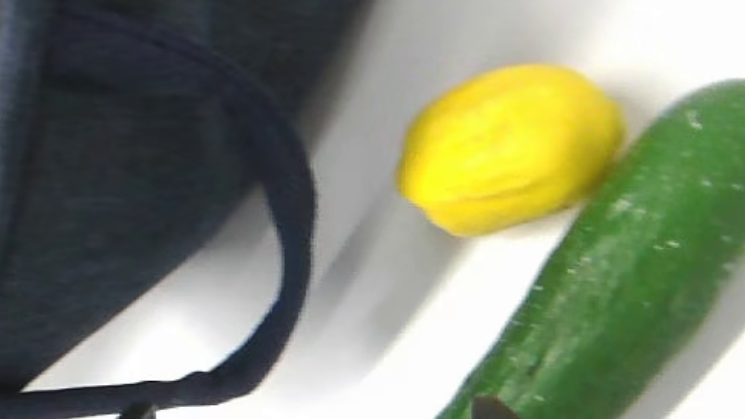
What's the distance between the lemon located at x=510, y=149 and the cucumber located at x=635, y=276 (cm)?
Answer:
around 4.8 cm
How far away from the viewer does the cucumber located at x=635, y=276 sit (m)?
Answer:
around 0.189 m
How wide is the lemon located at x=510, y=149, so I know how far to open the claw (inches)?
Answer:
around 1.7 in
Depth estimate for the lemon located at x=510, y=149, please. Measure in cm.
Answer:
around 20.8 cm
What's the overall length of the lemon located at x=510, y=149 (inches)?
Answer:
around 2.6 in
